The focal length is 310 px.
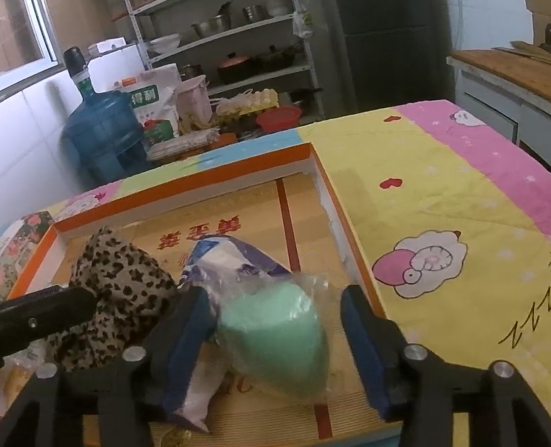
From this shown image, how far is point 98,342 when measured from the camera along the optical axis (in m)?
0.154

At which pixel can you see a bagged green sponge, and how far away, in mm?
(275,329), 103 mm

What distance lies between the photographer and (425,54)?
1.539m

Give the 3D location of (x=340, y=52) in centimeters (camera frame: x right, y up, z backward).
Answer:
(40.0, 104.6, -167.4)

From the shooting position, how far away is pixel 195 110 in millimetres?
1367

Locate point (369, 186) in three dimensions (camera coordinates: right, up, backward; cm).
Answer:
(7.8, 3.0, -25.0)

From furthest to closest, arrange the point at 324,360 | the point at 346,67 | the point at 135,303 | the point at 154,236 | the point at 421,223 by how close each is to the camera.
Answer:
the point at 346,67 → the point at 154,236 → the point at 421,223 → the point at 135,303 → the point at 324,360

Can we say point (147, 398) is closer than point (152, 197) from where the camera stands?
Yes

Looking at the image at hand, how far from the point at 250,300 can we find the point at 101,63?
156.0 centimetres

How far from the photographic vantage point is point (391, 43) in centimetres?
149.5

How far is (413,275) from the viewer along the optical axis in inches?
6.70

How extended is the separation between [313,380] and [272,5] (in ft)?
7.233

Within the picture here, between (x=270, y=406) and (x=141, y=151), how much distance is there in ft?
3.482

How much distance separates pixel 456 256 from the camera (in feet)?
0.558

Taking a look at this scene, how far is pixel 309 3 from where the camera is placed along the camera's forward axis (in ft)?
5.641

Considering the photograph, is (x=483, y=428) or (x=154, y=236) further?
(x=154, y=236)

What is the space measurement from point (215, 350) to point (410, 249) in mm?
132

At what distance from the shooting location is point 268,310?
0.357 ft
